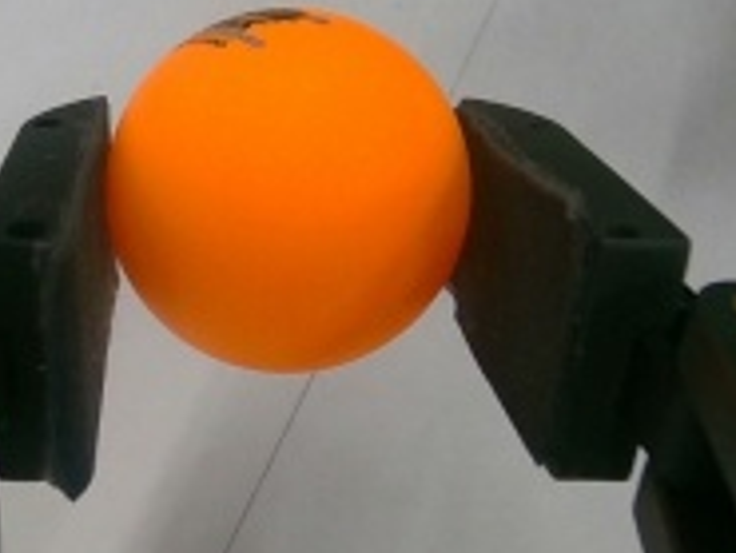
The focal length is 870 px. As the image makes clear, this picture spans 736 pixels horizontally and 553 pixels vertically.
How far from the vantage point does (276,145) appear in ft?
0.244

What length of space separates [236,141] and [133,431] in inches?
4.01

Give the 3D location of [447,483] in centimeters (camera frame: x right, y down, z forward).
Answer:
(1.5, 4.0, 17.4)

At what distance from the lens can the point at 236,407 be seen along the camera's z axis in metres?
0.170

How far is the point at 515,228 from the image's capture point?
8.3 cm

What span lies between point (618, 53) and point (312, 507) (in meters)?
0.162

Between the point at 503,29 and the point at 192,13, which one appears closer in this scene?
the point at 192,13

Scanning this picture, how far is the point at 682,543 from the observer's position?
0.068 metres

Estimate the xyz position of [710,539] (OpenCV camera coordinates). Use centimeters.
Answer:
(2.4, 1.9, 6.7)

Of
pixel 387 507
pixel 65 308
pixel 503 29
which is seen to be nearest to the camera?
pixel 65 308

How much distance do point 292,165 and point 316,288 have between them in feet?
0.037

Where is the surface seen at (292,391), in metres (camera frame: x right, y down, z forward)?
(-0.016, 0.023, 0.174)

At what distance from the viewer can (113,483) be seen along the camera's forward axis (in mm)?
155

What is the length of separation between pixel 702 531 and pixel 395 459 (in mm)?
109

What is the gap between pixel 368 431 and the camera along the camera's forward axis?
0.574 feet

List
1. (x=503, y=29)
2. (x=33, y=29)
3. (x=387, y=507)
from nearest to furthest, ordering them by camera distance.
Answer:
(x=387, y=507)
(x=33, y=29)
(x=503, y=29)

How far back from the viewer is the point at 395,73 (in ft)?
0.274

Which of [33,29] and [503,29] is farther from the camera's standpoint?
[503,29]

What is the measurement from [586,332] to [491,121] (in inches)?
1.09

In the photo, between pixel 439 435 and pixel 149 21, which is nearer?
pixel 439 435

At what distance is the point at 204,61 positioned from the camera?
0.078 m

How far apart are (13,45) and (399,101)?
154 mm

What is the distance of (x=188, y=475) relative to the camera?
0.524 feet
